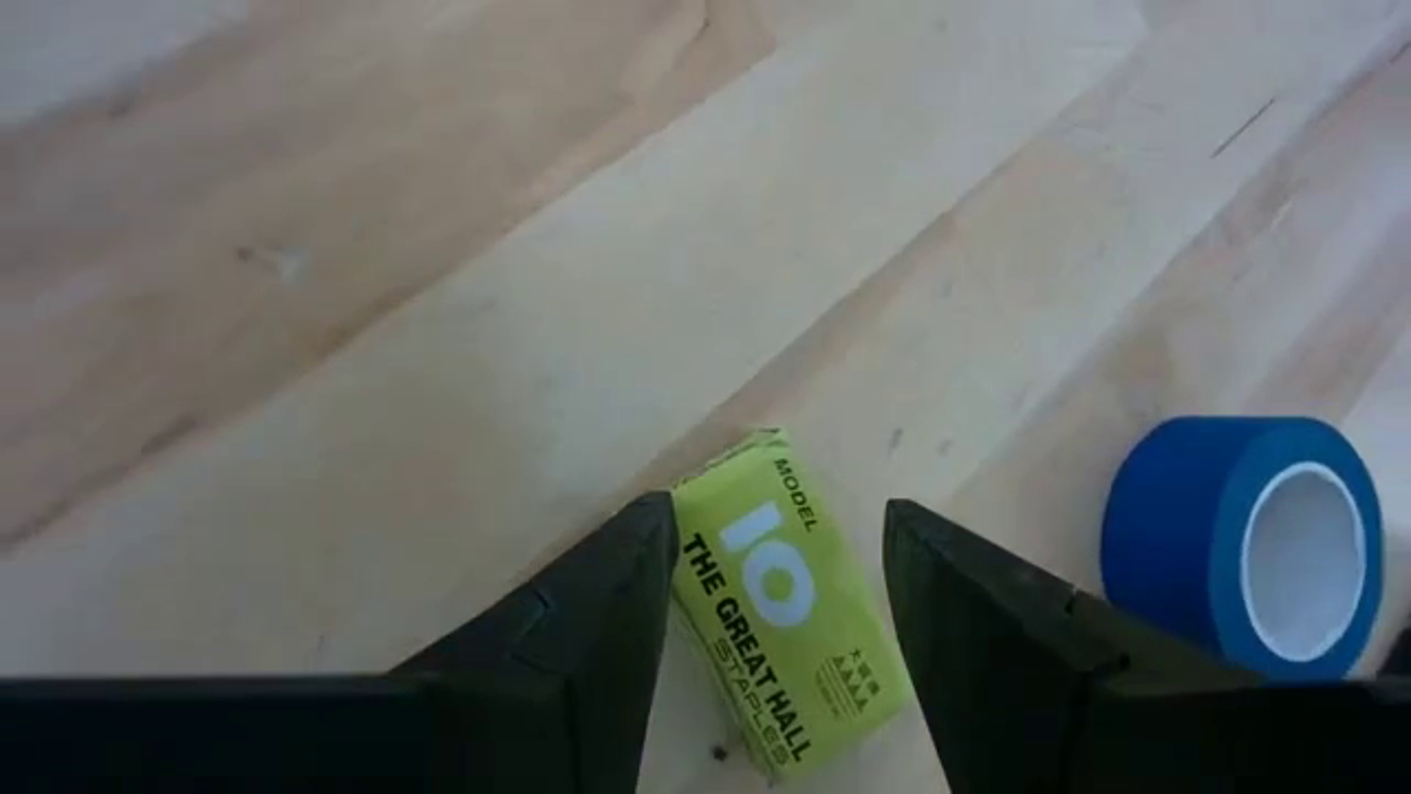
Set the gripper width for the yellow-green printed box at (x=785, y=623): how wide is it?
2.7 centimetres
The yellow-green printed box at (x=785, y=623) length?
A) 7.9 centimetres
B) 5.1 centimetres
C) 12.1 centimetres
B)
